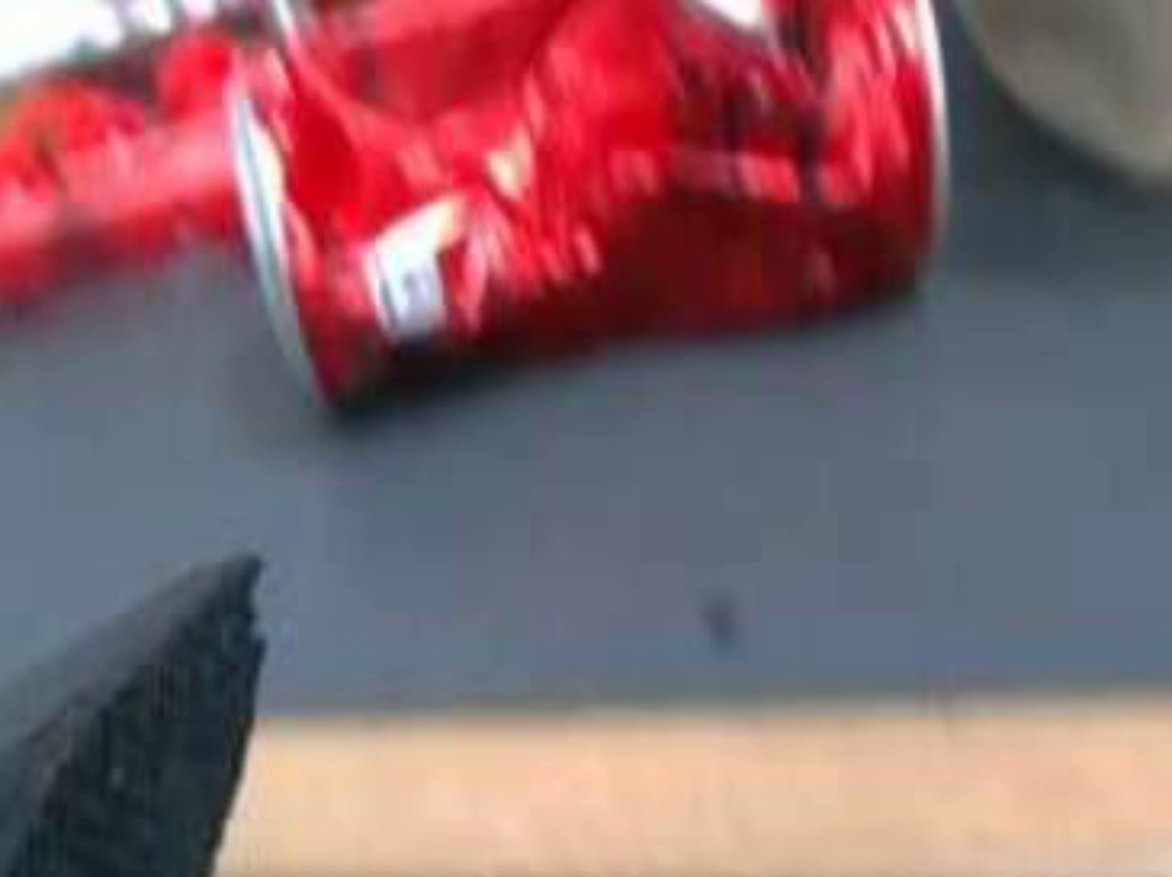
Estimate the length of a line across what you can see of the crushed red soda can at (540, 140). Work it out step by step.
Actual span ~ 13.5 cm
Endpoints: (242, 195), (940, 68)
Span in pixels = sqrt((940 - 242)**2 + (195 - 68)**2) = 709 px
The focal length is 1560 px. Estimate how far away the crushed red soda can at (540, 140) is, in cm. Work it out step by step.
Depth = focal length * actual span / span in pixels = 1560 * 13.5 / 709 = 29.7 cm
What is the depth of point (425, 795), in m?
0.243
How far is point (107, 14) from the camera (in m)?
0.432
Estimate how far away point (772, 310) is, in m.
0.322
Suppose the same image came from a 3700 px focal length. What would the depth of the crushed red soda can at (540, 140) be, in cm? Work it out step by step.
Depth = focal length * actual span / span in pixels = 3700 * 13.5 / 709 = 70.5 cm
